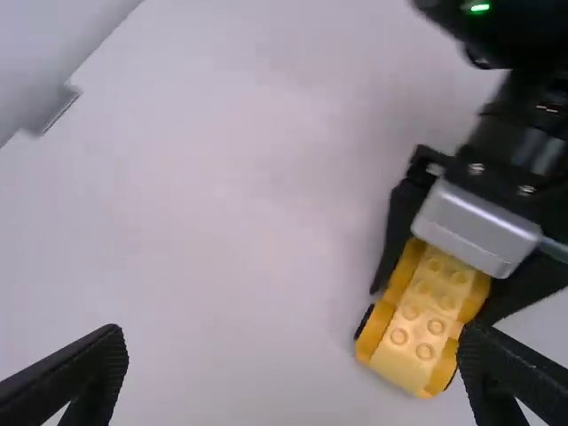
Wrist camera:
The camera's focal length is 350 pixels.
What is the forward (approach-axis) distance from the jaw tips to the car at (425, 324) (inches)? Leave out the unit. 3.3
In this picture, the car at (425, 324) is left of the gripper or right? right
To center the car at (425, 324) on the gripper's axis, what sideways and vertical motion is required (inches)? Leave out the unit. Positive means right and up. 3.1, -2.9
